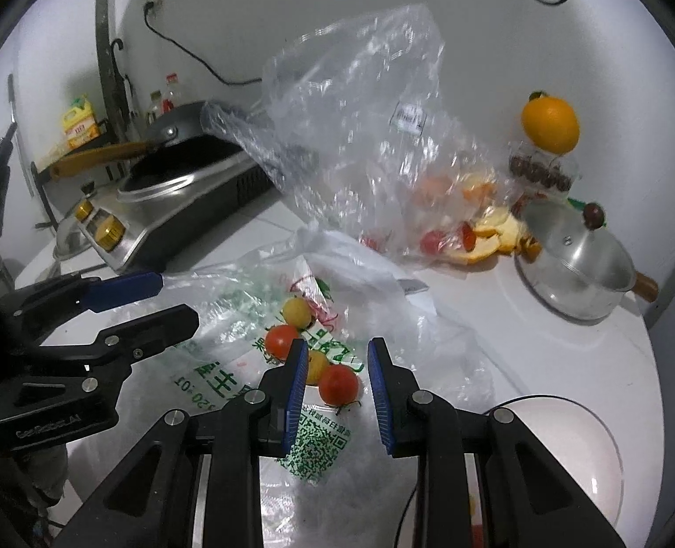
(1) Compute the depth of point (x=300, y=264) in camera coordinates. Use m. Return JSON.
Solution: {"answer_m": 0.225}
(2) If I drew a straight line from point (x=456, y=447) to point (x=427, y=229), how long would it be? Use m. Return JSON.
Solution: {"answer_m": 0.237}
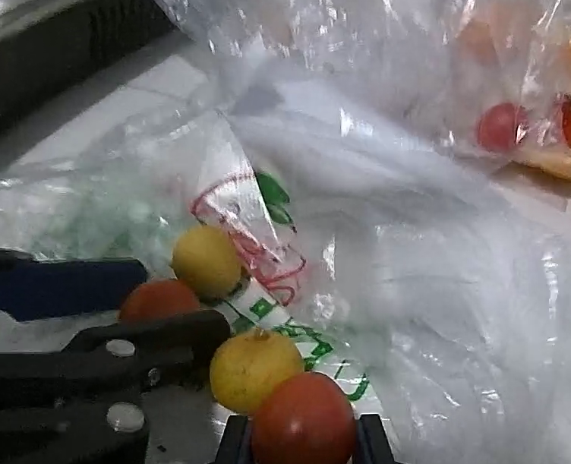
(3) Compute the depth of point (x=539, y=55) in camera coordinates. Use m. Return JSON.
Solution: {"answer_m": 0.195}
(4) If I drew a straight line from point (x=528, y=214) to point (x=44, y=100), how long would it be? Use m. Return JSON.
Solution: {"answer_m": 0.315}
